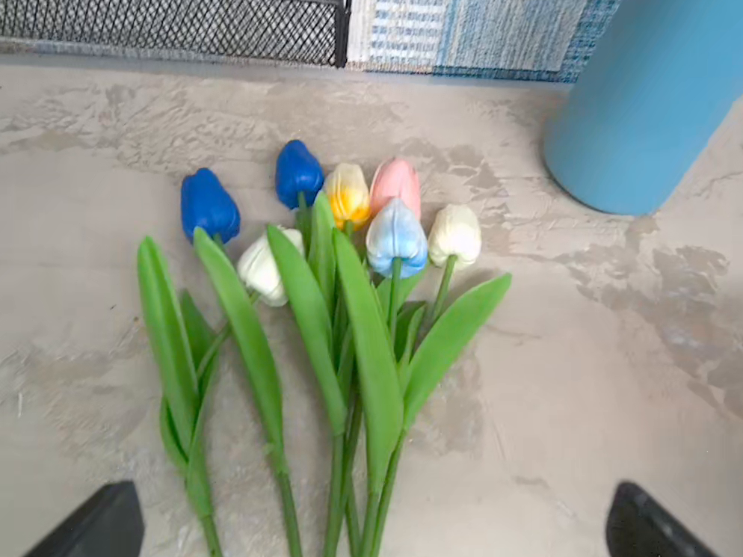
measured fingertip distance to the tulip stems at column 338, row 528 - 153 millimeters
